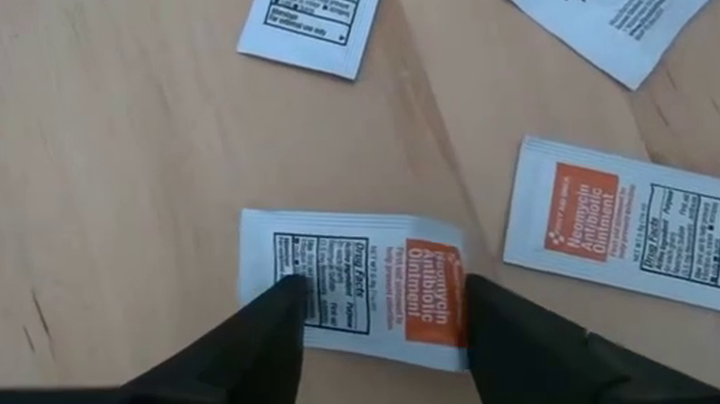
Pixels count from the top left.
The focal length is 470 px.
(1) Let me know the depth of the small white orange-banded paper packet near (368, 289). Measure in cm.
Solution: 10.7 centimetres
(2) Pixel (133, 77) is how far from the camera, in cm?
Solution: 11.7 centimetres
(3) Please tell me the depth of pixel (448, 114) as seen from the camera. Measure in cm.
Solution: 11.8 centimetres
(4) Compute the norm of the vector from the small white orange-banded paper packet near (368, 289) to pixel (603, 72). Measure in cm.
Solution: 8.1 centimetres
